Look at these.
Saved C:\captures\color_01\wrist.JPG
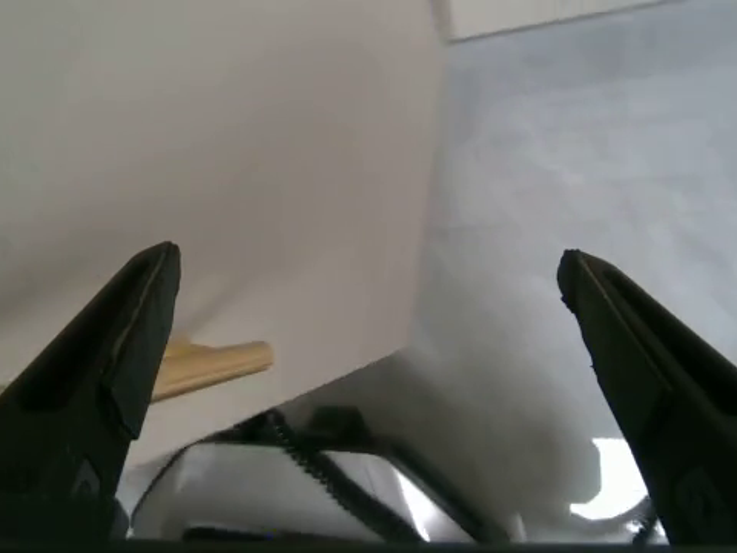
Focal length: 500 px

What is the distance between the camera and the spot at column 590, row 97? 676 mm
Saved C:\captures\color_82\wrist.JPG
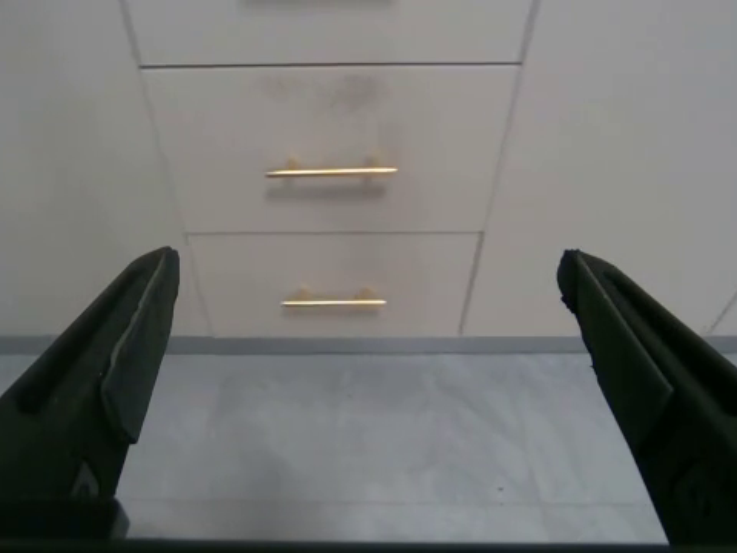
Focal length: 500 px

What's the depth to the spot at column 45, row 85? 509 mm
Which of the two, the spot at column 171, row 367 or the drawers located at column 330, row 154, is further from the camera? the spot at column 171, row 367
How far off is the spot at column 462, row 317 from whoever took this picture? 842 mm
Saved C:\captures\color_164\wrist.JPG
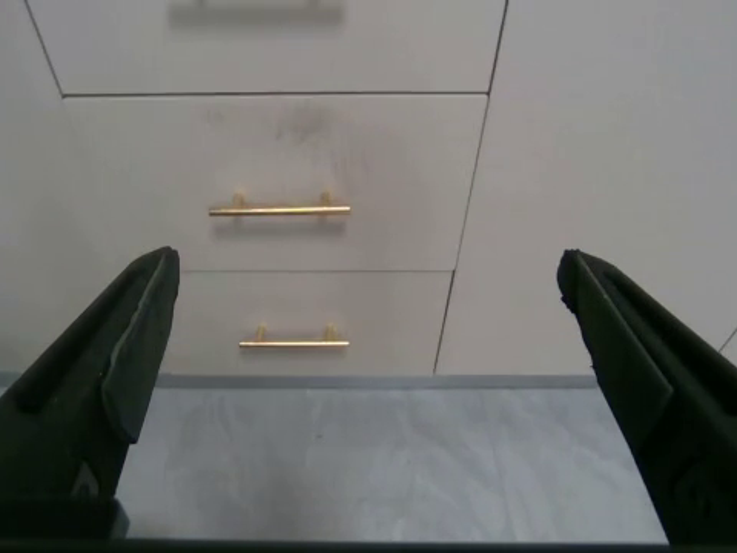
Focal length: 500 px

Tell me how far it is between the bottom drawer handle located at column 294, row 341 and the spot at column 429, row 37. 456 mm
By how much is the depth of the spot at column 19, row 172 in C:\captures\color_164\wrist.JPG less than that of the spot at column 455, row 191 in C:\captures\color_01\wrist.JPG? 228 mm
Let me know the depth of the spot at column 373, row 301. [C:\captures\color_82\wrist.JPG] 793 mm
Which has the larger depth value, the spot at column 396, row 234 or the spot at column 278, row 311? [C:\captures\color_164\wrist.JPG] the spot at column 278, row 311
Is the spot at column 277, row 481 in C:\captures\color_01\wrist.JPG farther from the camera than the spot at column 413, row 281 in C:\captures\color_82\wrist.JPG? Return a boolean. false
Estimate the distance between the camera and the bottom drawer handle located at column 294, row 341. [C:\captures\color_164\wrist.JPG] 734 mm
